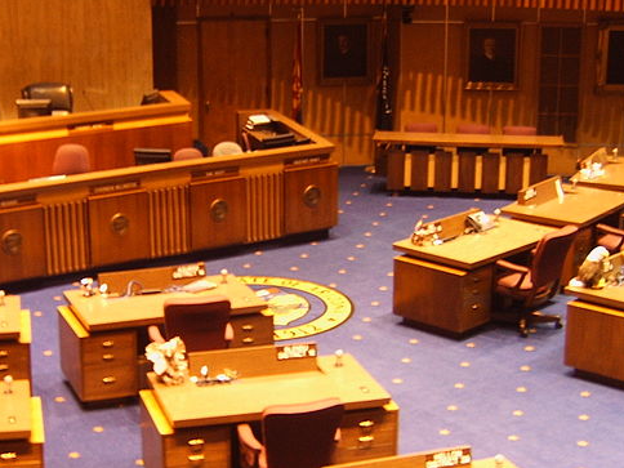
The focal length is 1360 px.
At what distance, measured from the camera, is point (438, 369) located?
1068 cm

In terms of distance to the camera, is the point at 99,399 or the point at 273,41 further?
the point at 273,41

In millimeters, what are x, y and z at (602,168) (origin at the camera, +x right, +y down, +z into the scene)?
(2965, -673, 14158)

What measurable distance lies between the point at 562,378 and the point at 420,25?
741 cm

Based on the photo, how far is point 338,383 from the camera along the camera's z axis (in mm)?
8397

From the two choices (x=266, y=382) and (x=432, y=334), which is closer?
(x=266, y=382)

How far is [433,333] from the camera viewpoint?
11.5 metres

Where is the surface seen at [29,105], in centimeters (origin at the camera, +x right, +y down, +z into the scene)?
(-302, -138, 1430)

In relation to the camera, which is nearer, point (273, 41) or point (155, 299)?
point (155, 299)

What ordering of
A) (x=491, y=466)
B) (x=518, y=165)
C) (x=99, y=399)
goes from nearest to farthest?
(x=491, y=466)
(x=99, y=399)
(x=518, y=165)

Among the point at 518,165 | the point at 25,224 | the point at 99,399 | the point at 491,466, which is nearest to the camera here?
the point at 491,466

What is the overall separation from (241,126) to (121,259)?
2727 millimetres

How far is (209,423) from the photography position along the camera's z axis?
7.94m

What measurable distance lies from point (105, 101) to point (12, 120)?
2.04 meters

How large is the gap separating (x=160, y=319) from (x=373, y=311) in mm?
2798

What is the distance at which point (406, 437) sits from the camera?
9375mm

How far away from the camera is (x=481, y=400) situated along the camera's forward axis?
1008 centimetres

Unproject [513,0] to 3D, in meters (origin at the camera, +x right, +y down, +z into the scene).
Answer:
(2.35, -2.73, 16.12)

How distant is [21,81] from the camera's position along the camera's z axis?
15890mm

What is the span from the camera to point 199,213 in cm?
1333

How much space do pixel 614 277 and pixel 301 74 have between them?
23.7 feet

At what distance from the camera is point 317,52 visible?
17074 mm

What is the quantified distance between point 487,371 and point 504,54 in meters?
7.05
